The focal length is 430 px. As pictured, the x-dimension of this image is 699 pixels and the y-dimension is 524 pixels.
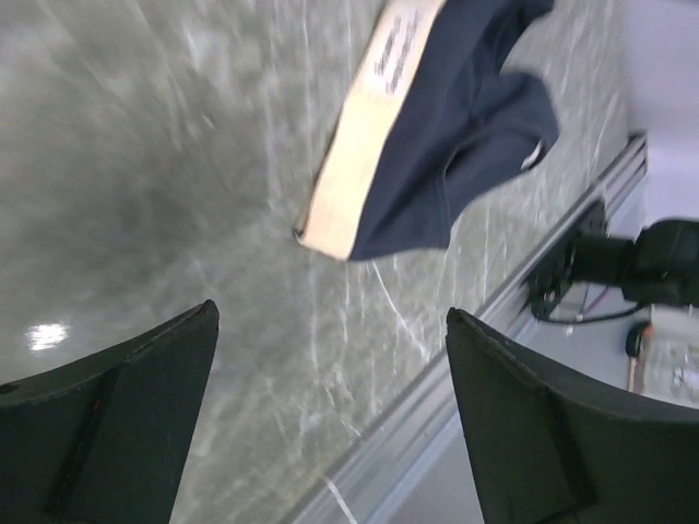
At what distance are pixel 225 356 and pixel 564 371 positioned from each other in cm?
20.1

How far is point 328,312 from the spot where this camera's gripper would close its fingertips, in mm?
148

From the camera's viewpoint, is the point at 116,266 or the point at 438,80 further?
the point at 438,80

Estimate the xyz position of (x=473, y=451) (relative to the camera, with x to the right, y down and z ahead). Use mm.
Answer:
(35, 52, 117)

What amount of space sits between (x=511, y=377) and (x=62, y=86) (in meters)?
0.21

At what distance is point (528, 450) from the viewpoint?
0.269 feet

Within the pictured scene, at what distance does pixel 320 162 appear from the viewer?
0.27 metres

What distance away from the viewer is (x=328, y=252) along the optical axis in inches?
10.78

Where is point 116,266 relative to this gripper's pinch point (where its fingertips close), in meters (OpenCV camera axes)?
(-0.106, -0.017, 0.055)

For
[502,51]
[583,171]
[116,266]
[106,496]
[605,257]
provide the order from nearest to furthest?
[106,496], [116,266], [502,51], [605,257], [583,171]

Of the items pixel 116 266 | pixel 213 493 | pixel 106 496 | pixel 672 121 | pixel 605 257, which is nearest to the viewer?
pixel 106 496

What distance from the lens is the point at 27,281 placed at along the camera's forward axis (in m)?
0.18

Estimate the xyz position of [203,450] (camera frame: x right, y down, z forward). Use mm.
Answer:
(-85, 109, 250)

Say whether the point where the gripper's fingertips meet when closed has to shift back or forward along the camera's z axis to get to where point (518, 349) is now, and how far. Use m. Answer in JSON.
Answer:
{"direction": "back", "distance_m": 0.046}

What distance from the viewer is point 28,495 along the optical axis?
66 millimetres

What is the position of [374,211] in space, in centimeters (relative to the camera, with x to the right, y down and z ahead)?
(1.8, -3.6, 29.1)

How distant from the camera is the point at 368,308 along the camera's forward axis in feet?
1.06

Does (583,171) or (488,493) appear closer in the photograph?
(488,493)

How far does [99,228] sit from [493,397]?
185mm

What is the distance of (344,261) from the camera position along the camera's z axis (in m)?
0.30

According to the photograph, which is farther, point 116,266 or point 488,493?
point 116,266

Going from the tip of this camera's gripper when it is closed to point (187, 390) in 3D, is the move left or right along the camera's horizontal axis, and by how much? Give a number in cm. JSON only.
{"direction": "left", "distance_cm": 4.1}

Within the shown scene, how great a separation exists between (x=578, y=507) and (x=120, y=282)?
0.20 metres

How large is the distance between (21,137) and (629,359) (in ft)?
3.09

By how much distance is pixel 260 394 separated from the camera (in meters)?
0.27

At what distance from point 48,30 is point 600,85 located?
0.58 meters

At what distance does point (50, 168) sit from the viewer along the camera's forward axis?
0.18 m
